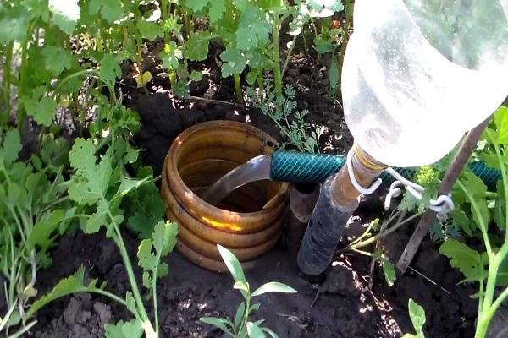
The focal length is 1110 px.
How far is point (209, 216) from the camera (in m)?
1.017
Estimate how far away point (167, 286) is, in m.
1.032
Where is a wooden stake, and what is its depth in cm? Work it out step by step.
Position in the image: (443, 190)
Opposite edges: (399, 271), (490, 116)
Size in the image = √((490 - 399)² + (271 - 116)²) = 180 px
Real size ≈ 15.5 cm
Depth = focal length · real size / size in the image = 1110 · 15.5 / 180 = 95.6 cm
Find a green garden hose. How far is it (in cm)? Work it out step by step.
Position in the image: (334, 162)
Opposite edges: (270, 166), (500, 174)
Size in the image = √((500 - 270)² + (174 - 166)²) = 230 px
Real size ≈ 21.3 cm
Depth = focal length · real size / size in the image = 1110 · 21.3 / 230 = 102.8 cm
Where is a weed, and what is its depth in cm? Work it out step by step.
Position in the image: (288, 117)
Opposite edges: (251, 89), (318, 151)
Size in the image = √((318 - 251)² + (151 - 89)²) = 91 px
Real size ≈ 9.3 cm
Depth = focal length · real size / size in the image = 1110 · 9.3 / 91 = 113.4 cm
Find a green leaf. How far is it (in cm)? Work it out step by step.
Position in the image: (64, 290)
Opposite edges: (26, 313), (96, 280)
Size in the image = √((96 - 26)² + (313 - 280)²) = 77 px
Real size ≈ 6.8 cm
Depth = focal length · real size / size in the image = 1110 · 6.8 / 77 = 98.0 cm
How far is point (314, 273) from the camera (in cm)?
103.8
